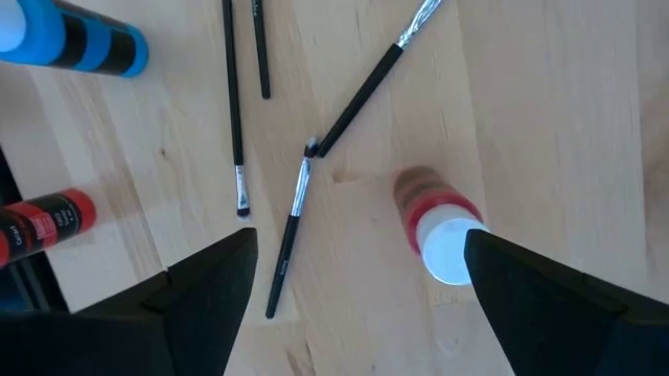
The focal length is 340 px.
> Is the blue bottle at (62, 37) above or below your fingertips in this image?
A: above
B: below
A: above
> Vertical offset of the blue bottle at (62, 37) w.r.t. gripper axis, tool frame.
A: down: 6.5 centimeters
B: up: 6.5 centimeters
B: up: 6.5 centimeters
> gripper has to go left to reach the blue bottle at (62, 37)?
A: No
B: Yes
B: Yes
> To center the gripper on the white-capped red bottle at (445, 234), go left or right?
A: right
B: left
A: right
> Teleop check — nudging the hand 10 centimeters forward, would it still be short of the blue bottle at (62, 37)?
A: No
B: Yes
A: No
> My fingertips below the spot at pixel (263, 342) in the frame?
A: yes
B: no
B: no
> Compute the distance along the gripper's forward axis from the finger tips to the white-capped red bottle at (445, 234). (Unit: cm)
1.5 centimeters
